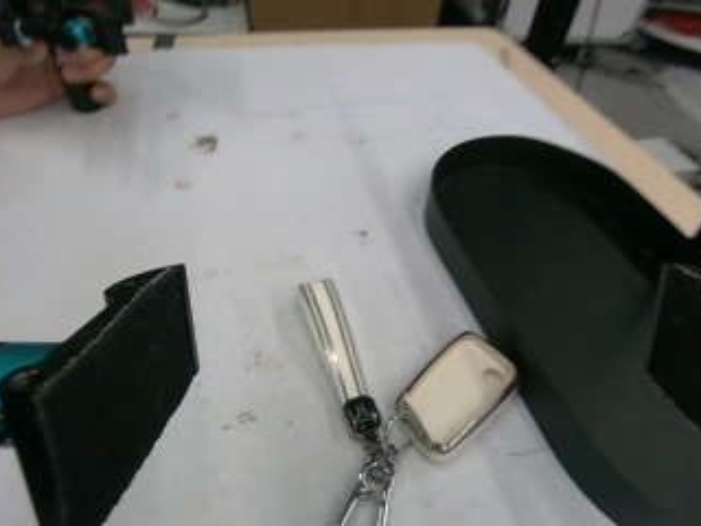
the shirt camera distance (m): Shirt not visible.
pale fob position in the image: (456, 393)
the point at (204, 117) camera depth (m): 0.41
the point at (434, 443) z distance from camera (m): 0.22
